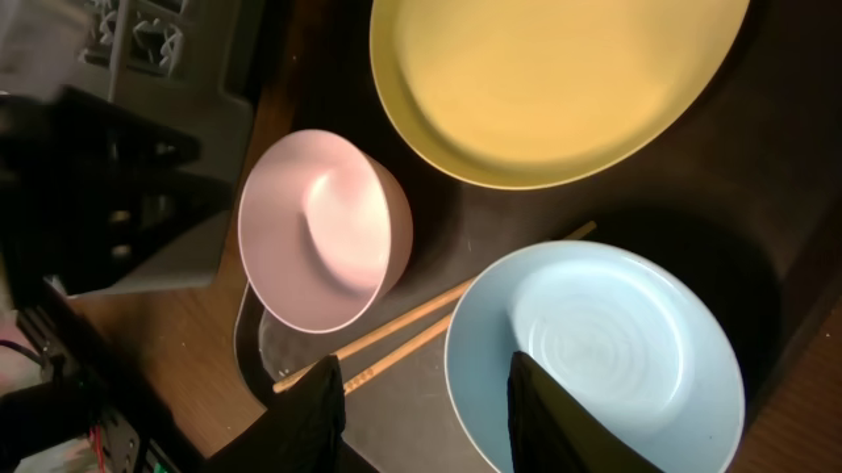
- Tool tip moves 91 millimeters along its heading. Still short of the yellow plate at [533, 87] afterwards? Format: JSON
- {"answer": true}
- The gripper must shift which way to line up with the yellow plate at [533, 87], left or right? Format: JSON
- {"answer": "right"}
